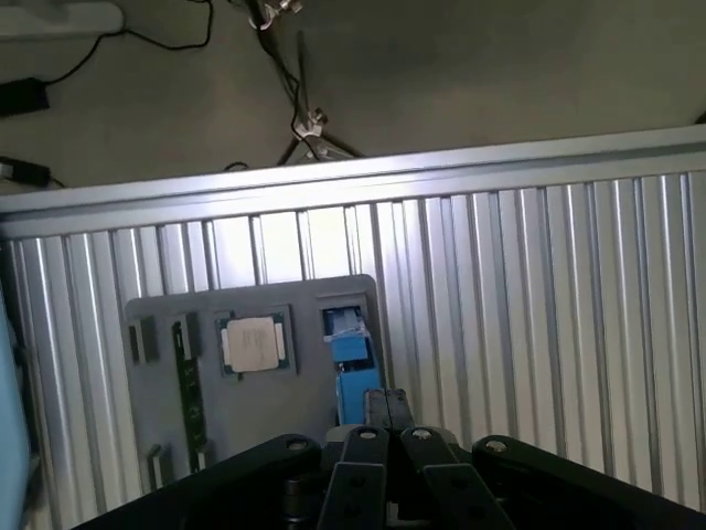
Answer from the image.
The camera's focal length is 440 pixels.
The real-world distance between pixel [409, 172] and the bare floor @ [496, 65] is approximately 998mm.
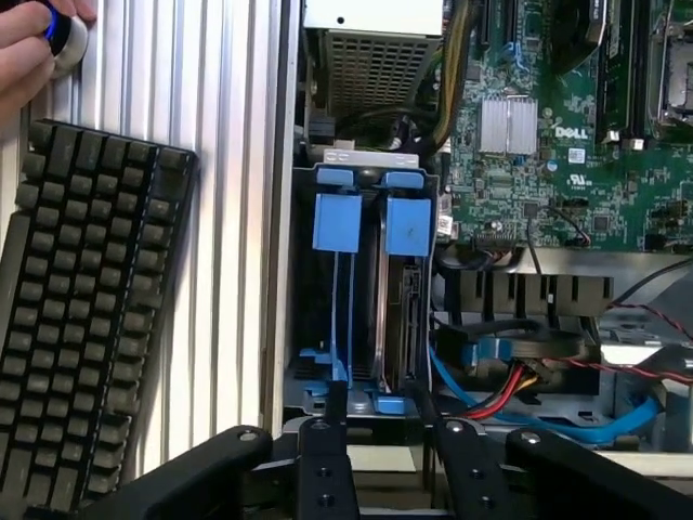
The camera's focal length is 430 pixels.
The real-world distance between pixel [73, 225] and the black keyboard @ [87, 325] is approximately 76mm.
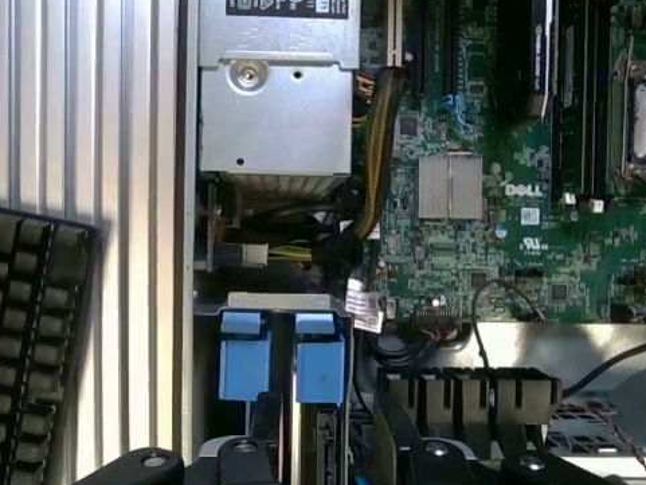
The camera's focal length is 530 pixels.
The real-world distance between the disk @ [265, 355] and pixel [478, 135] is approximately 236mm.
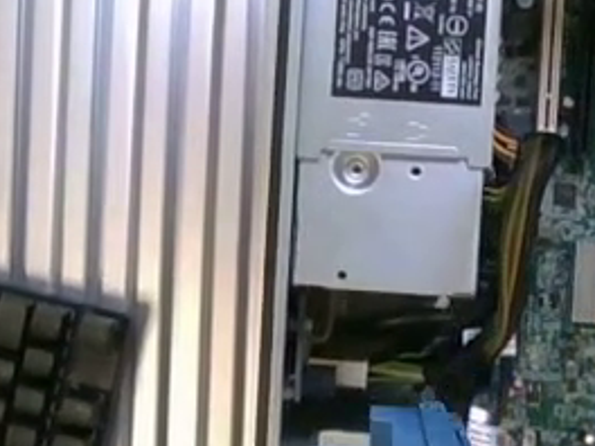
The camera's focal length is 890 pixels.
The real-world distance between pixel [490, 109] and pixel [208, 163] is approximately 213mm.
